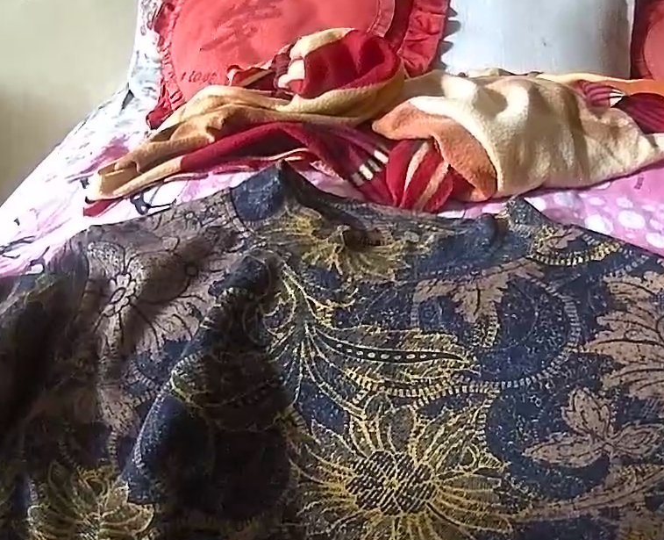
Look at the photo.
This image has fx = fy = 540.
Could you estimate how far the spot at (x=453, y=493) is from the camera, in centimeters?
That's 20.5 cm.
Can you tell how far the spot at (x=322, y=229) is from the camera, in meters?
The spot at (x=322, y=229) sits about 0.296 m away.
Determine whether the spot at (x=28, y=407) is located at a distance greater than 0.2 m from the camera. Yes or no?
yes
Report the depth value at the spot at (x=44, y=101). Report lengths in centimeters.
That's 131.8 cm.
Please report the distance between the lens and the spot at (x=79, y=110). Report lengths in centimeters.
Somewhere near 133.8 cm.
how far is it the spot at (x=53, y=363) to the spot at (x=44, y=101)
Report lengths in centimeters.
Roughly 134.5 cm.
